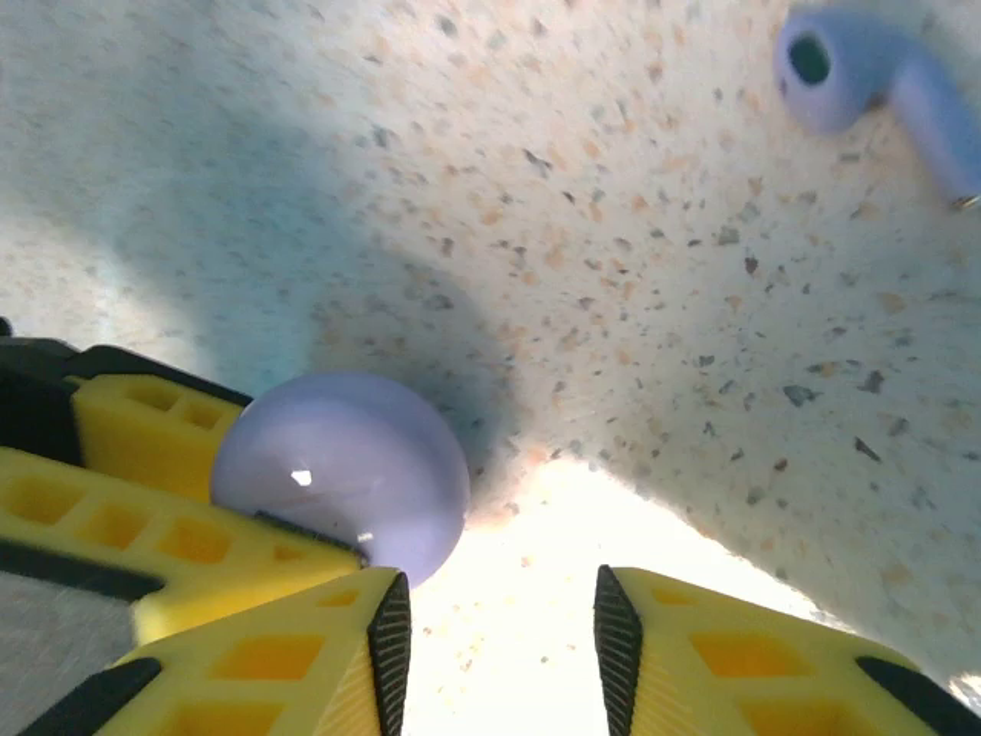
- Operator check: the earbud at x=843, y=62 left or right of TCP?
= right
- Where along the depth axis is the earbud at x=843, y=62, counting from the camera? (Unit: cm) Roughly is fine. Digits only.
= 7
